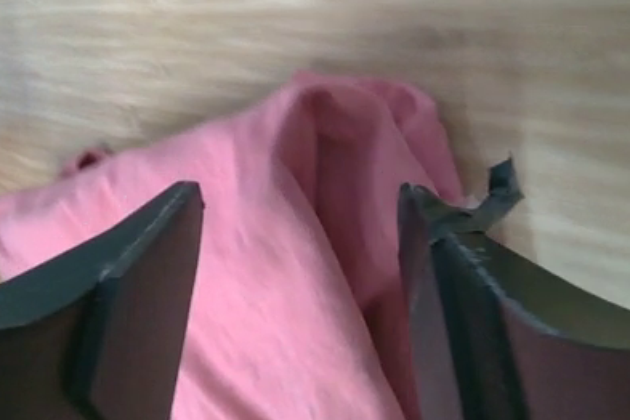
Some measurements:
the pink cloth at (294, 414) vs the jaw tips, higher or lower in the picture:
Lower
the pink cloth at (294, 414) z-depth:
200 mm
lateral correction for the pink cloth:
Left by 2 mm
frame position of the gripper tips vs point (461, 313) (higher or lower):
Higher
